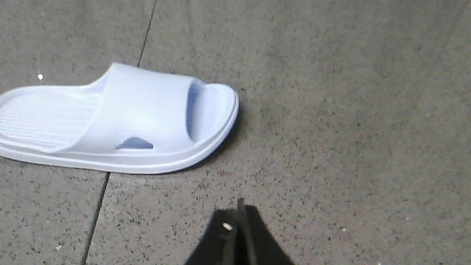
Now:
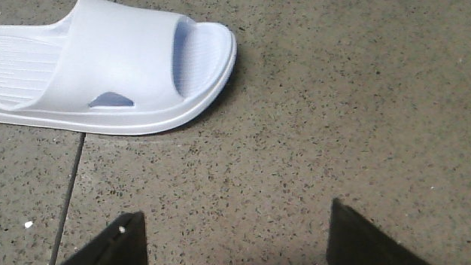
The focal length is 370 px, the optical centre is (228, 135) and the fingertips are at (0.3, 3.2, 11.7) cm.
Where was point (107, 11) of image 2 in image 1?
[135, 75]
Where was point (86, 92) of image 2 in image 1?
[115, 137]
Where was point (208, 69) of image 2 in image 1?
[215, 120]
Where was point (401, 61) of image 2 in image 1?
[378, 115]
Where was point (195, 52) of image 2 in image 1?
[205, 107]
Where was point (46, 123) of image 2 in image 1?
[77, 163]
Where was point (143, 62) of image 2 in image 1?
[162, 113]
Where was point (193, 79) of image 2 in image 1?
[203, 128]
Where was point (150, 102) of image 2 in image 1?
[167, 145]
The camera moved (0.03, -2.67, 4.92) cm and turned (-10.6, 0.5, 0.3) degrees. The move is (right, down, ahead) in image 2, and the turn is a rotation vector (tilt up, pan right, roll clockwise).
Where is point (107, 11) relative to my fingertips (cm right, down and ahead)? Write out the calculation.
Match in image 1: (135, 75)
Lens distortion: small
Corrected for the turn = (135, 75) rotated by (10.6, -0.5, -0.3) degrees = (126, 2)
Parallax in x = 126 - 107 = 19 px
Pixels from centre = 126 - 228 = -102 px
Depth = (focal length × move right - pixels from centre × move ahead) / parallax = (370 × 0.03 - (-102) × 4.92) / 19 = (11.1 - (-501.84)) / 19 = 512.94 / 19 = 27.0 cm
Right of the camera = (x - centre x) × depth / focal length = (107 - 228) × 27.0 / 370 = -8.8 cm
Down from the camera = (y - centre y) × depth / focal length = (11 - 135) × 27.0 / 370 = -9.0 cm
From the fingertips = (right, down, depth) - fingertips = (-8.8, -9.0, 27.0) - (0.3, 3.2, 11.7) = (-9.1, -12.2, 15.3) cm
Between the fingers? no
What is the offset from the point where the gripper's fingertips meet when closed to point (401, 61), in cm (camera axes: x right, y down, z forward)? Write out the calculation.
Match in image 1: (378, 115)
Lens distortion: small
Corrected for the turn = (378, 115) rotated by (10.6, -0.5, -0.3) degrees = (378, 44)
Parallax in x = 378 - 401 = -23 px
Pixels from centre = 378 - 228 = 150 px
Depth = (focal length × move right - pixels from centre × move ahead) / parallax = (370 × 0.03 - 150 × 4.92) / (-23) = (11.1 - 738) / (-23) = -726.9 / (-23) = 31.6 cm
Right of the camera ≈ 14.6 cm
Down from the camera ≈ -6.3 cm
From the fingertips = (right, down, depth) - fingertips = (14.6, -6.3, 31.6) - (0.3, 3.2, 11.7) = (14.3, -9.5, 19.9) cm
Between the fingers? no
